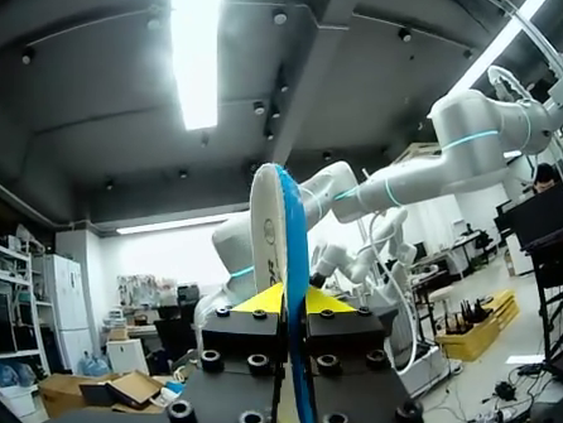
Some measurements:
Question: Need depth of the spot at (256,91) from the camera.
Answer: Approx. 3.14 m

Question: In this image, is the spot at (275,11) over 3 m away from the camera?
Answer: Nope

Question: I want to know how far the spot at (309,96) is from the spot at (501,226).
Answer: Approx. 5.58 m

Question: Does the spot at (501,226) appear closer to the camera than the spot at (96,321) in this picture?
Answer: Nope

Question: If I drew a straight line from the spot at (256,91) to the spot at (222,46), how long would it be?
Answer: Approx. 0.87 m

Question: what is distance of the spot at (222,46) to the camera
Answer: Approx. 2.35 m

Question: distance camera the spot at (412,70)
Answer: Approx. 3.18 m

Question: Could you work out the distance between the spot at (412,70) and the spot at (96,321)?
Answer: Approx. 6.41 m

